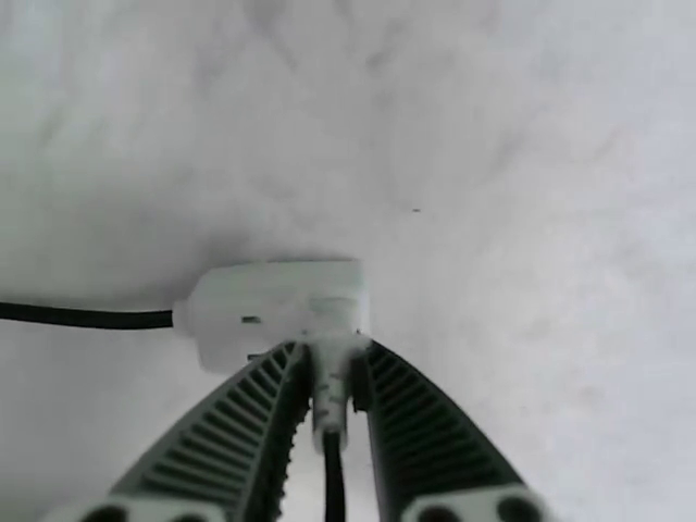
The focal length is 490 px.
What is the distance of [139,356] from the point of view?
15.4 cm

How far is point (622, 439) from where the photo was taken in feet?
0.465

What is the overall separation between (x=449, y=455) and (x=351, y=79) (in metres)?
0.079

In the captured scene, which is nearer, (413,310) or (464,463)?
(464,463)

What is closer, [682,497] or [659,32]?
[659,32]

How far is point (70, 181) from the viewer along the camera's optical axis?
0.127 m

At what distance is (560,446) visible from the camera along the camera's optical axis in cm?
14.6

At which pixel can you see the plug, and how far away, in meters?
(328, 393), 0.113 meters

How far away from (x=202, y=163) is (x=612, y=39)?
94 millimetres

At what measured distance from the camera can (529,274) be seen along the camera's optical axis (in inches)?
4.91

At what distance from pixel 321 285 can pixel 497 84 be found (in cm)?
6.4

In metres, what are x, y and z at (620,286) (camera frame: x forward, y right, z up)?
(0.123, 0.070, -0.008)

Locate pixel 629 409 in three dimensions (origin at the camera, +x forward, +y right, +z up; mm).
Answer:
(137, 81, -43)

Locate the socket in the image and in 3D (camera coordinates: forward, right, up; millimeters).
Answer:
(278,305), at (132, -16, -13)

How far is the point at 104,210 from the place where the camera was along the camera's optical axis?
130 millimetres

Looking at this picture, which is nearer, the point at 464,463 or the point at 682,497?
the point at 464,463

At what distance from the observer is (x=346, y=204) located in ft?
0.399

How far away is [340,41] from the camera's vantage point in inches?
4.18

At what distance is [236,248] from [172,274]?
2.1 cm
